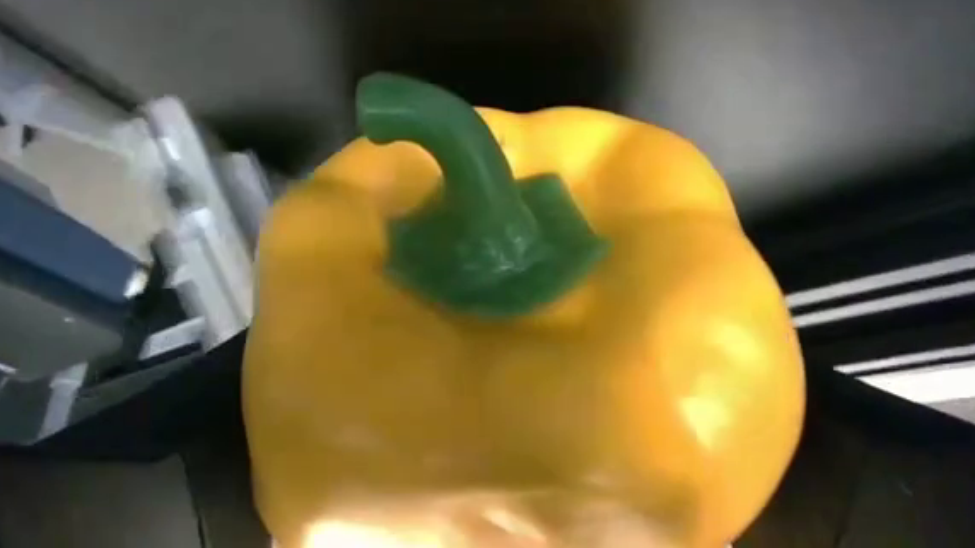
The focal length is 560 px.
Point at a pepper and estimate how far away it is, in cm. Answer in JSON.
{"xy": [519, 326], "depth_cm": 6.5}
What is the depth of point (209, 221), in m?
0.117
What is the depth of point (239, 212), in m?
0.122
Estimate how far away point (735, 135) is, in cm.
11.1
